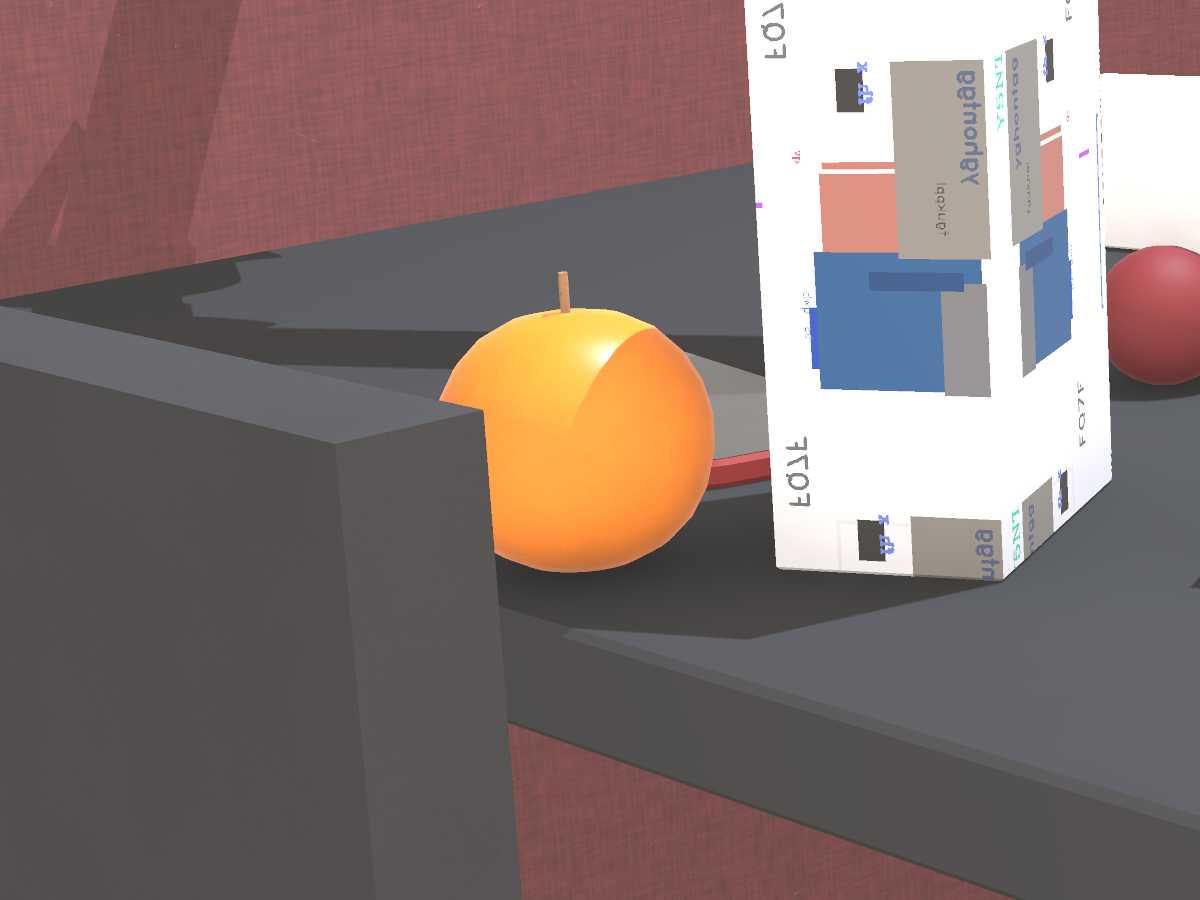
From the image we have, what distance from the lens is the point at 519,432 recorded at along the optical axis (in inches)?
28.69

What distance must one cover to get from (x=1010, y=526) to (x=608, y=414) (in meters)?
0.101

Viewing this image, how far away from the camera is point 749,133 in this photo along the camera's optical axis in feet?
5.055

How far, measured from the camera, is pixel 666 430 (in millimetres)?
734

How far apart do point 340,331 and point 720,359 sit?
0.167 m

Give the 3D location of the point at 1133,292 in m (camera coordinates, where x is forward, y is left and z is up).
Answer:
(0.906, -0.161, 0.047)

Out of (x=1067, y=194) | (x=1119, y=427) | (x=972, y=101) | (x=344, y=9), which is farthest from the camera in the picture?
(x=344, y=9)

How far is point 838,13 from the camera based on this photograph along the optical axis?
710mm

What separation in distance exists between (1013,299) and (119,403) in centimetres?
39.7

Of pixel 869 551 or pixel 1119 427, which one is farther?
pixel 1119 427

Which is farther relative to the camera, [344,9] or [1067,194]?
[344,9]

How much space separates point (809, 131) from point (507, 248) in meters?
0.554

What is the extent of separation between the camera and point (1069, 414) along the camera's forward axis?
2.539 feet

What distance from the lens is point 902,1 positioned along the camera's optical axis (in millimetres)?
703

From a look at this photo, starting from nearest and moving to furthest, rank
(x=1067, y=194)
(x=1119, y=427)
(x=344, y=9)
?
(x=1067, y=194)
(x=1119, y=427)
(x=344, y=9)

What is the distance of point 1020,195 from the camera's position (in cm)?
72.8

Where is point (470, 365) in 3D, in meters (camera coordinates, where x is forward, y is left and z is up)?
(0.746, 0.032, 0.021)

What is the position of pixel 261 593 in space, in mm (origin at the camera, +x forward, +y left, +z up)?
(345, 39, -16)

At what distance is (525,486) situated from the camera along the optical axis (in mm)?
730

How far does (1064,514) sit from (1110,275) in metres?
0.165

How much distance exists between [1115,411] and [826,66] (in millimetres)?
222

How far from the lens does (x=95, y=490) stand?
37.2cm

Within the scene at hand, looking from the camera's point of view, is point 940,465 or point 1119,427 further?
point 1119,427
